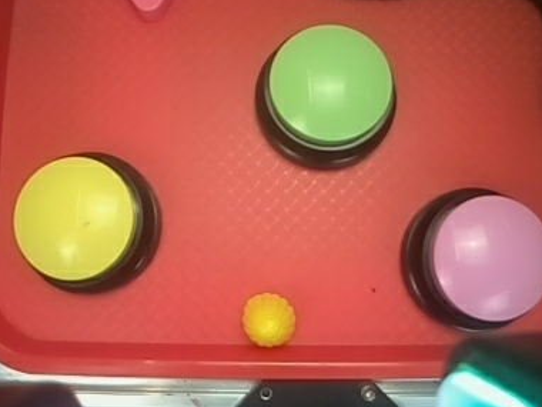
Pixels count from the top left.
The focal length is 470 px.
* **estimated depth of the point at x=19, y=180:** 29.6 centimeters.
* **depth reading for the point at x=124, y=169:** 28.2 centimeters.
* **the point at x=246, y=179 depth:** 29.8 centimeters.
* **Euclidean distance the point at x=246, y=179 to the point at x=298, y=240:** 5.1 centimeters.
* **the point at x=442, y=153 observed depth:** 30.3 centimeters.
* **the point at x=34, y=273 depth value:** 28.6 centimeters.
